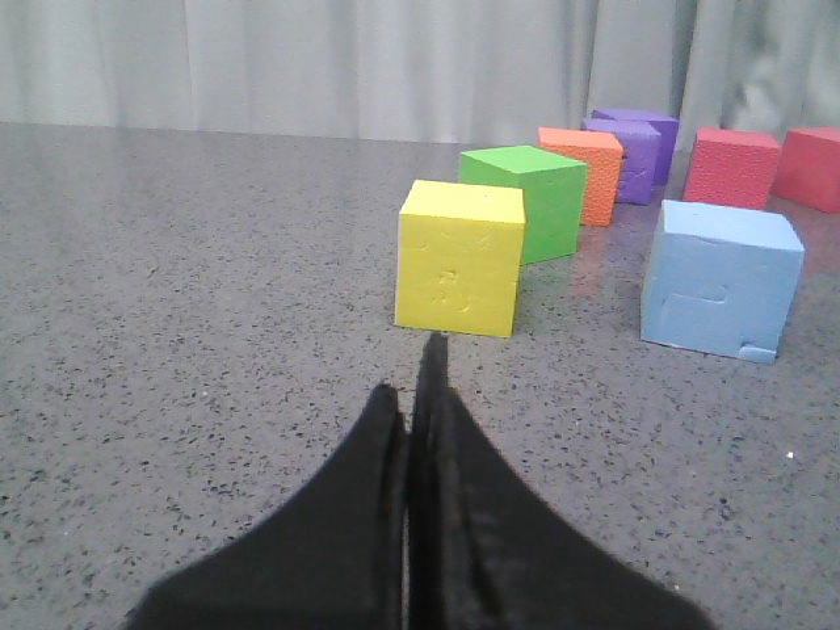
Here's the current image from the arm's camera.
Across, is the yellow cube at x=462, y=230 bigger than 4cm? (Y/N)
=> Y
